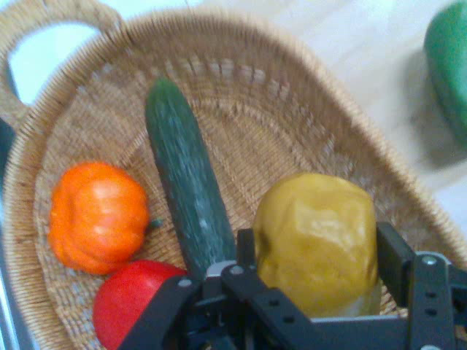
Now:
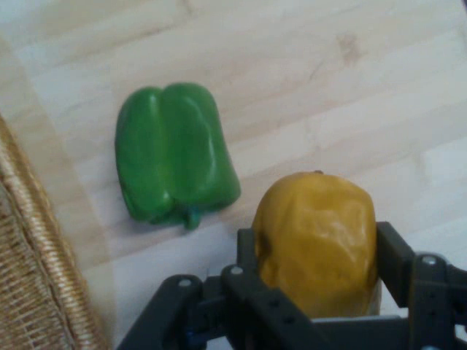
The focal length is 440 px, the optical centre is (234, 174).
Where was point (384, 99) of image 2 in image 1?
out of view
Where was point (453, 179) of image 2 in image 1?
out of view
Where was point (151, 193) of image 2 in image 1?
out of view
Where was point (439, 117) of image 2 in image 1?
out of view
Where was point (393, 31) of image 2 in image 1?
out of view
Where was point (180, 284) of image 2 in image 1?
on the gripper
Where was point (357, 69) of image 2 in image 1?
out of view
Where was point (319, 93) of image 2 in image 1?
out of view
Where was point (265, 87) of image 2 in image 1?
out of view
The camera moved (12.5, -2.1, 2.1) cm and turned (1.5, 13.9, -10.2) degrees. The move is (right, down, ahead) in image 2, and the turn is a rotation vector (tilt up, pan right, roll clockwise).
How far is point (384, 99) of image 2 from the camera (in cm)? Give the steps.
Same point in image 1: out of view, so can't triangulate
Estimated depth ≈ 29.0 cm
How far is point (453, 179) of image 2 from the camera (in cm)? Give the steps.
Same point in image 1: out of view, so can't triangulate
Estimated depth ≈ 28.3 cm
